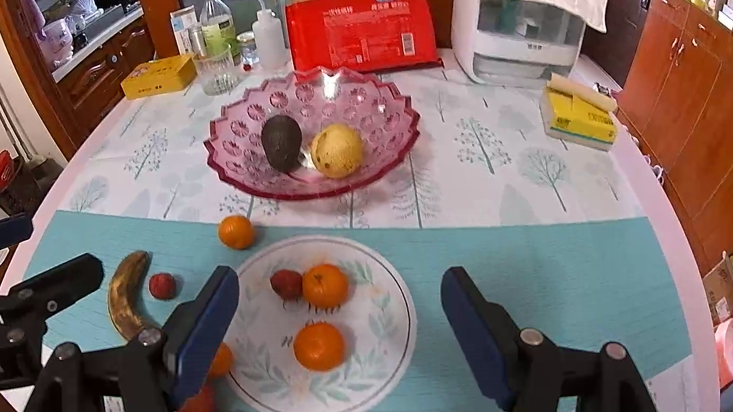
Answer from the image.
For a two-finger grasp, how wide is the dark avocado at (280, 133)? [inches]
2.1
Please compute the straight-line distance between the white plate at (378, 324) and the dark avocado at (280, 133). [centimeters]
26.4
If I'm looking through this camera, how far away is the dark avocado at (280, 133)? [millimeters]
417
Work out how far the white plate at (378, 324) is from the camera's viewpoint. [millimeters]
291
